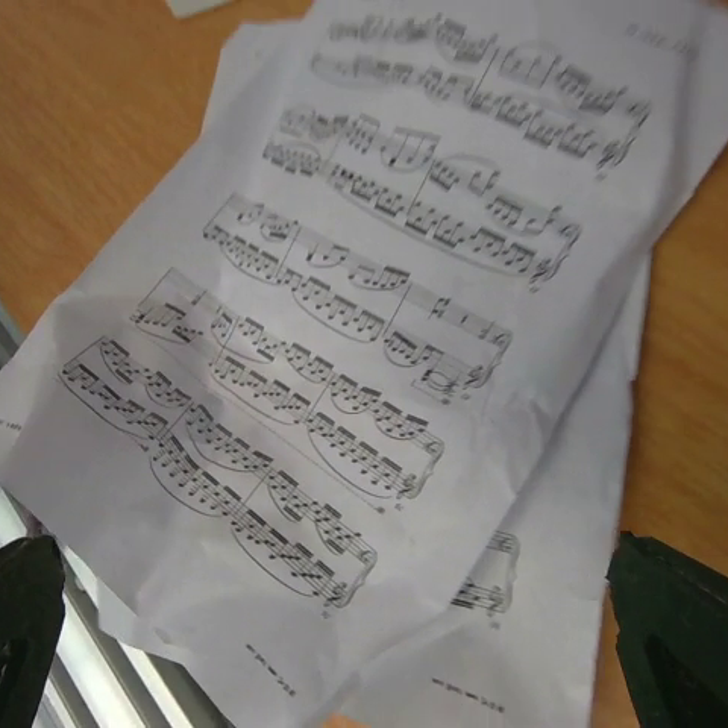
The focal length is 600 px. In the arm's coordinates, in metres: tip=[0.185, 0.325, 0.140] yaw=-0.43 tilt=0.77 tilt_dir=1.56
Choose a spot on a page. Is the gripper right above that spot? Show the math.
Page: at (279, 416)
Spot straight below the gripper: (472, 533)
Gap right in the picture ≈ -0.079 m
Gap up in the picture ≈ 0.046 m
Picture right, in the arm's axes = (cos(yaw), sin(yaw)) = (cos(-0.43), sin(-0.43)) = (0.909, -0.417)
Picture up, in the arm's axes = (-sin(yaw), cos(yaw)) = (0.417, 0.909)
Move = gap right × picture right + gap up × picture up = -0.079 × (0.909, -0.417) + 0.046 × (0.417, 0.909) = (-0.053, 0.075) m
New position = tip + move = (0.185, 0.325) + (-0.053, 0.075) = (0.132, 0.400) m
Length of the move = √((-0.053)² + 0.075²) = 0.092 m
Lined up (within 0.02 m)? 0.092 ≥ 0.02, so no
